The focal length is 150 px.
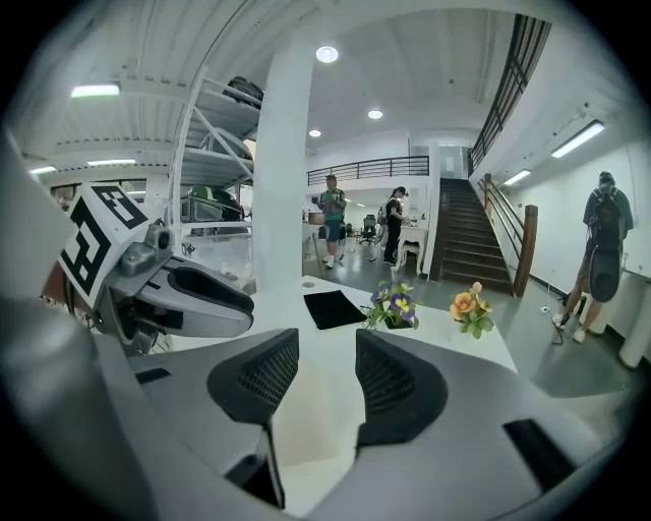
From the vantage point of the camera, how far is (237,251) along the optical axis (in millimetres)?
1065

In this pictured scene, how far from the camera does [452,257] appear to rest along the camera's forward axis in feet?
7.291

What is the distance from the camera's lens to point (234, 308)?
129 millimetres

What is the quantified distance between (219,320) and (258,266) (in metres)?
0.918

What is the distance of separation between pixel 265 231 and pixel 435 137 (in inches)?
262.69

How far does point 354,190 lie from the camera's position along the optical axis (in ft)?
20.589

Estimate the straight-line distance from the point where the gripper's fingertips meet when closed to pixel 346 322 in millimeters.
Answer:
328

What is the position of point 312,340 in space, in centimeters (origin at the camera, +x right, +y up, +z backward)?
(-3.6, -20.0, -34.0)

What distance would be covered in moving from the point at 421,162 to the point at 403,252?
14.722 feet

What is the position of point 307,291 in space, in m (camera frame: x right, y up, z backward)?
(-0.080, -0.141, -0.606)

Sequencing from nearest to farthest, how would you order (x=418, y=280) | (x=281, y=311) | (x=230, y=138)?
(x=281, y=311)
(x=230, y=138)
(x=418, y=280)

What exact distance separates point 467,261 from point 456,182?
11.921ft

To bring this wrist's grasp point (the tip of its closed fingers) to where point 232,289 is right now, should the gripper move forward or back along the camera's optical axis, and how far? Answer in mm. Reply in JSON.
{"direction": "forward", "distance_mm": 49}

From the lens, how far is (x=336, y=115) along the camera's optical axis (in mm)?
4586

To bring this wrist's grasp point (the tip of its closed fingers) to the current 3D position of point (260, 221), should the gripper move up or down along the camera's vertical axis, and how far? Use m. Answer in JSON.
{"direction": "up", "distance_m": 0.264}

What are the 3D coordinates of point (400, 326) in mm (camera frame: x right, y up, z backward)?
(151, -146, -288)

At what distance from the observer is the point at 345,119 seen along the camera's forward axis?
474.0 centimetres

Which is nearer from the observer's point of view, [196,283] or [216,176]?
[196,283]

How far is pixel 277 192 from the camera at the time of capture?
2.802 feet

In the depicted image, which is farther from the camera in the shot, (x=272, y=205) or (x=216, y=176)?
(x=216, y=176)

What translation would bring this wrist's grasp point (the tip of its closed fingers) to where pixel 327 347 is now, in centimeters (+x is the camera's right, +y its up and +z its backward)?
(0.5, -15.2, -21.1)

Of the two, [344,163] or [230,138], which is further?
[344,163]

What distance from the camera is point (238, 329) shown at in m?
0.131

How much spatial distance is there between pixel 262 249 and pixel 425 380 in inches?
37.93

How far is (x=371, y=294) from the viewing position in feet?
1.935

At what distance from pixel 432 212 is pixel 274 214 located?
2.243 m

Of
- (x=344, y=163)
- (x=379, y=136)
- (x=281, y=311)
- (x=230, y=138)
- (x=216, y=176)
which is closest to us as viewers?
(x=281, y=311)
